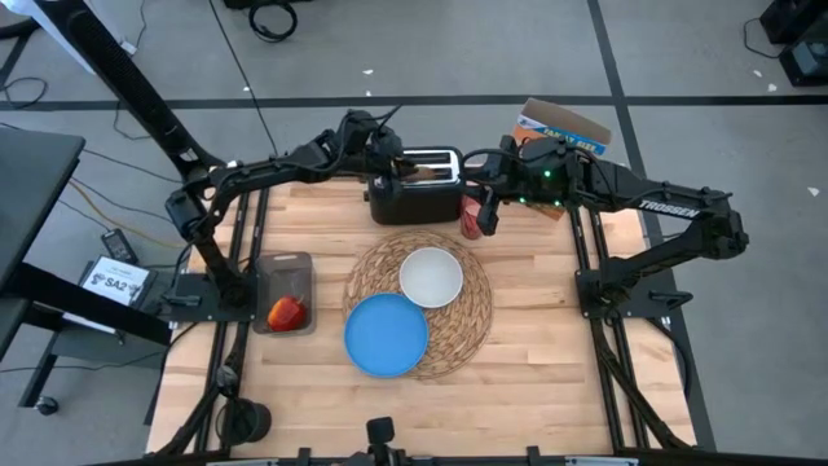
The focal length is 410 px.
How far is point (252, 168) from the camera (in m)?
0.735
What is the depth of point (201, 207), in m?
0.709
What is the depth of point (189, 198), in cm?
70.7
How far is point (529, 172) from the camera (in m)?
0.685
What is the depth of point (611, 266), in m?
0.901
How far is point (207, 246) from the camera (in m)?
0.781
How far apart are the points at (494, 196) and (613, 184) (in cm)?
18.8
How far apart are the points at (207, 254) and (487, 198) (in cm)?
54.3
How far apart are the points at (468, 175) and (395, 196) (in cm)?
18.5
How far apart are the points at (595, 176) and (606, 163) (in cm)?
2.8
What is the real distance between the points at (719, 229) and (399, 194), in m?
0.571
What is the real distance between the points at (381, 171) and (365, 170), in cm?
3.6
